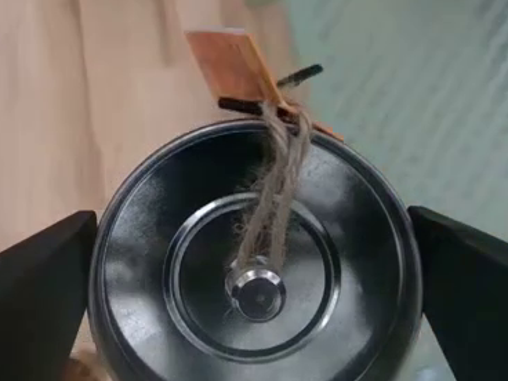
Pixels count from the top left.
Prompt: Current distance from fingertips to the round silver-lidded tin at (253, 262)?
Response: Around 13 mm.

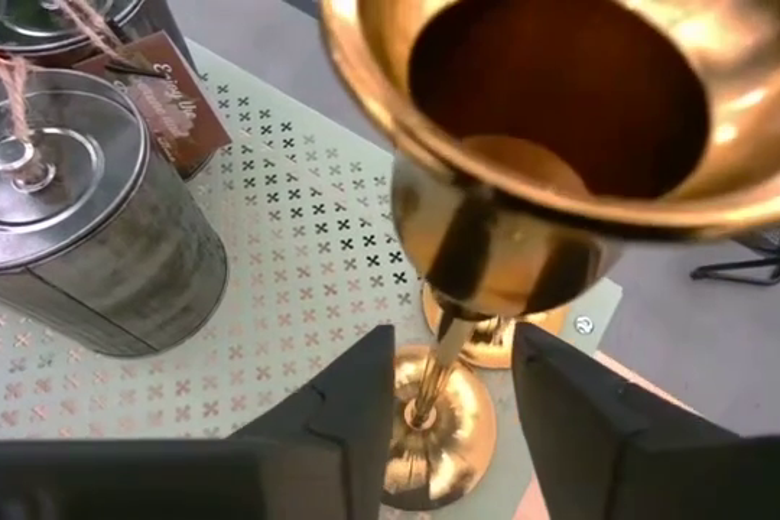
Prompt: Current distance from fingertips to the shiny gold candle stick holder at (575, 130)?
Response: Around 52 mm.

